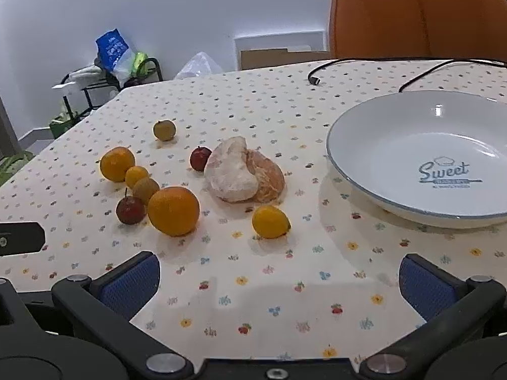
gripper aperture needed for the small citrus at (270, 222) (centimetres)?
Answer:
2.7 cm
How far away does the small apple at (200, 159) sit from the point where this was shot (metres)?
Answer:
0.375 m
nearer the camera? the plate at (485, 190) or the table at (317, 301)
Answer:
the table
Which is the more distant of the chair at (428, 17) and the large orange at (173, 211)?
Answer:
the chair
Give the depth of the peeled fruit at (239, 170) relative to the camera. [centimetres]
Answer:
32.9 cm
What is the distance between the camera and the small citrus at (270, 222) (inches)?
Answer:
10.6 in
